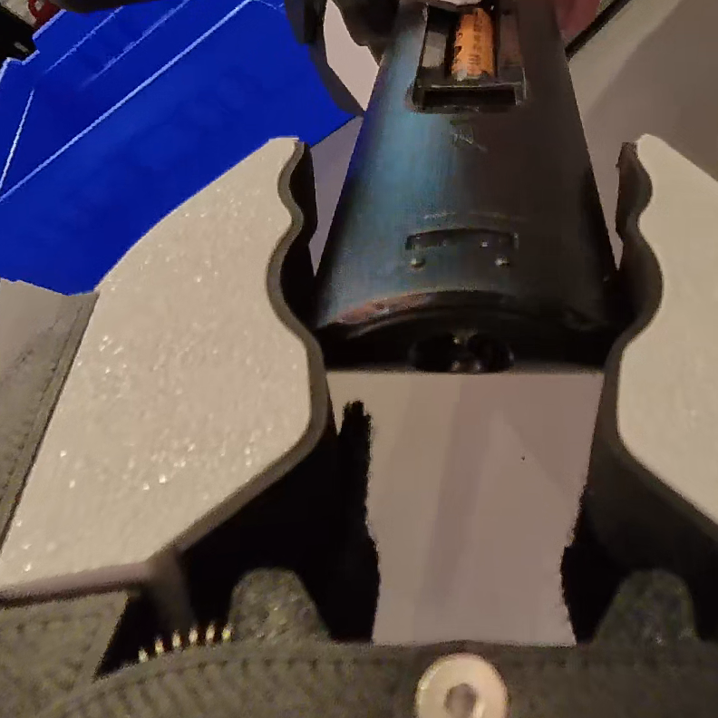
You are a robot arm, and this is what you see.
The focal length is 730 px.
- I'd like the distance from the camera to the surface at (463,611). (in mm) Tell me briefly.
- The estimated depth of the surface at (463,611) from the camera is 273 mm.
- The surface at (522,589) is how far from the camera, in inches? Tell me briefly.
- Looking through the camera, the surface at (522,589) is about 10.2 in away.
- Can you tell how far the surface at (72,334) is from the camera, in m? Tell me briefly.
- The depth of the surface at (72,334) is 0.091 m.
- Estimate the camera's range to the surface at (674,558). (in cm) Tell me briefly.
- The surface at (674,558) sits 7.0 cm from the camera.
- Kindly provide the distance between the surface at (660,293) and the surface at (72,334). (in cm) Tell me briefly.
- A string stretched from the surface at (660,293) to the surface at (72,334) would measure 7.0 cm.
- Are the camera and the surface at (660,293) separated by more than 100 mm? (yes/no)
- no
